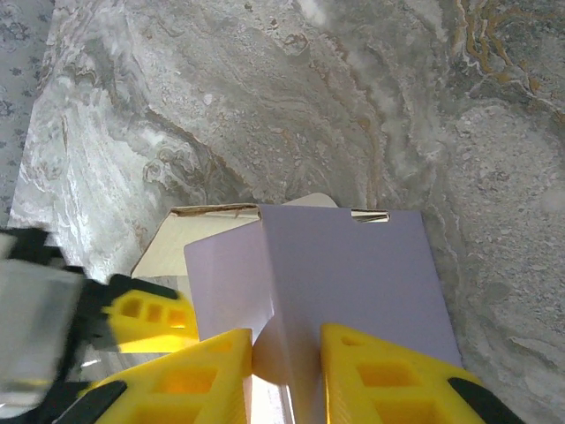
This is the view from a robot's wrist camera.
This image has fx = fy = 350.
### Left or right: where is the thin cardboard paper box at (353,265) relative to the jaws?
right

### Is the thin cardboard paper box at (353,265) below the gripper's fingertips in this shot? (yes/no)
no

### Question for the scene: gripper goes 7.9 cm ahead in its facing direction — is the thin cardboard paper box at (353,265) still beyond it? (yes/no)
no

